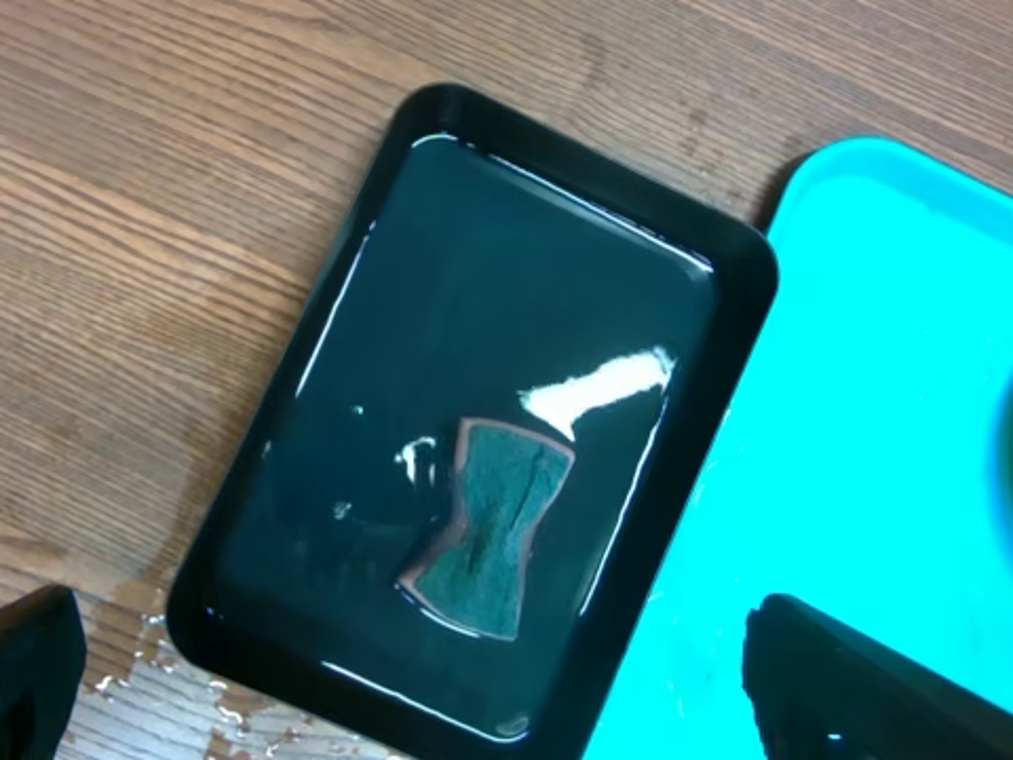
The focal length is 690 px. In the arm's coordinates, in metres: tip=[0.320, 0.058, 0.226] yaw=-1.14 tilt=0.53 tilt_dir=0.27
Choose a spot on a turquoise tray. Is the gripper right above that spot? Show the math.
Turquoise tray: at (876, 423)
Spot straight below the gripper: (369, 486)
Offset right in the picture ≈ 0.255 m
Offset up in the picture ≈ 0.031 m
Picture right, in the arm's axes = (cos(yaw), sin(yaw)) = (cos(-1.14), sin(-1.14)) = (0.418, -0.909)
Picture up, in the arm's axes = (-sin(yaw), cos(yaw)) = (0.909, 0.418)
Move = offset right * picture right + offset up * picture up = 0.255 * (0.418, -0.909) + 0.031 * (0.909, 0.418) = (0.135, -0.219) m
Goal = tip + move = (0.320, 0.058) + (0.135, -0.219) = (0.455, -0.161) m
Length of the move = sqrt(0.135^2 + (-0.219)^2) = 0.257 m
Lined up (within 0.02 m)? 0.257 >= 0.02, so no
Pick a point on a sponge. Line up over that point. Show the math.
Sponge: at (488, 518)
Spot straight below the gripper: (369, 486)
Offset right in the picture ≈ 0.053 m
Offset up in the picture ≈ -0.012 m
Picture right, in the arm's axes = (cos(yaw), sin(yaw)) = (cos(-1.14), sin(-1.14)) = (0.418, -0.909)
Picture up, in the arm's axes = (-sin(yaw), cos(yaw)) = (0.909, 0.418)
Move = offset right * picture right + offset up * picture up = 0.053 * (0.418, -0.909) + (-0.012) * (0.909, 0.418) = (0.011, -0.053) m
Goal = tip + move = (0.320, 0.058) + (0.011, -0.053) = (0.331, 0.005) m
Length of the move = sqrt(0.011^2 + (-0.053)^2) = 0.054 m
Already lined up (within 0.02 m)? 0.054 >= 0.02, so no
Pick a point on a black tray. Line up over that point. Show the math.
Black tray: at (414, 701)
Spot straight below the gripper: (369, 486)
Offset right in the picture ≈ 0.022 m
Offset up in the picture ≈ -0.100 m
Picture right, in the arm's axes = (cos(yaw), sin(yaw)) = (cos(-1.14), sin(-1.14)) = (0.418, -0.909)
Picture up, in the arm's axes = (-sin(yaw), cos(yaw)) = (0.909, 0.418)
Move = offset right * picture right + offset up * picture up = 0.022 * (0.418, -0.909) + (-0.100) * (0.909, 0.418) = (-0.082, -0.062) m
Goal = tip + move = (0.320, 0.058) + (-0.082, -0.062) = (0.238, -0.004) m
Length of the move = sqrt((-0.082)^2 + (-0.062)^2) = 0.103 m
Already lined up (within 0.02 m)? 0.103 >= 0.02, so no
